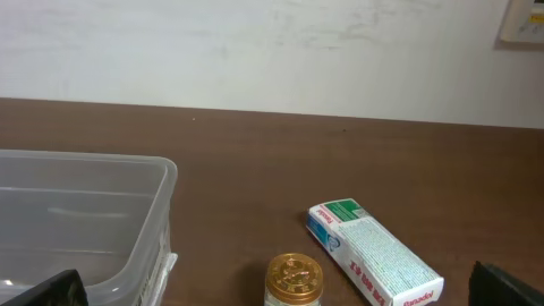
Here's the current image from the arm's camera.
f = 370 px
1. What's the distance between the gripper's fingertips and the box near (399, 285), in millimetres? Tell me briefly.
Estimated at 215 mm.
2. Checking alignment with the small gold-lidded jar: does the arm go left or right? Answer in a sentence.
I'd say right.
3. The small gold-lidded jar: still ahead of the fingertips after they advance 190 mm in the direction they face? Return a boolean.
False
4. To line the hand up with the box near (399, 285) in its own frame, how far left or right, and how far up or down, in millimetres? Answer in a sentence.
The gripper should go 102 mm right and 130 mm down.
